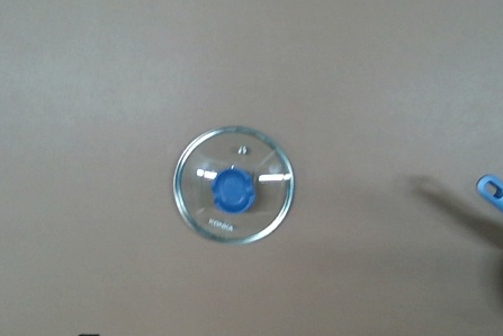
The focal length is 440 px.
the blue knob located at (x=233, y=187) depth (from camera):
586 millimeters
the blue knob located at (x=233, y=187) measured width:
56 millimeters
